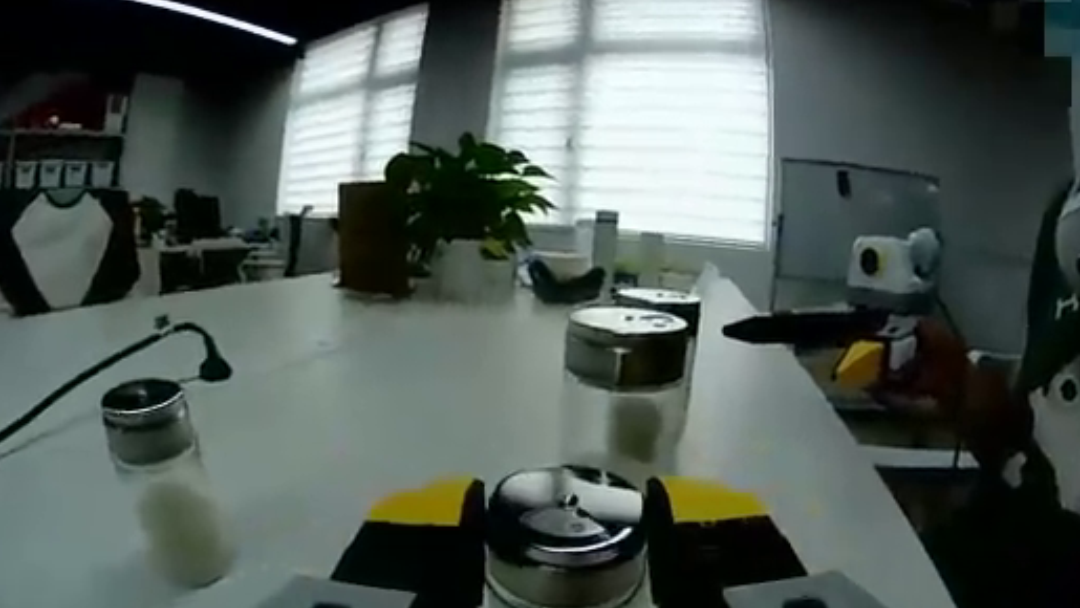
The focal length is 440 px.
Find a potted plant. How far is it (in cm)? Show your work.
Position in the image: (456, 208)
Endpoints: (404, 230), (549, 202)
Size in the image = √((549 − 404)² + (230 − 202)²) = 148 px
Real size ≈ 33.2 cm
Distance from the camera = focal length × real size ÷ size in the image = 440 × 33.2 ÷ 148 = 98.7 cm
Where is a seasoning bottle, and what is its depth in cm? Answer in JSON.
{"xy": [565, 596], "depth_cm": 8.8}
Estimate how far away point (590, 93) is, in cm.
256.9
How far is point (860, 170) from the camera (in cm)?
179.7
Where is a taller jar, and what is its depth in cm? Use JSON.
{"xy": [621, 386], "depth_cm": 17.6}
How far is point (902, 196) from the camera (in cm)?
172.8
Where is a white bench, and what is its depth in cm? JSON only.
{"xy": [347, 397], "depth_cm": 36.9}
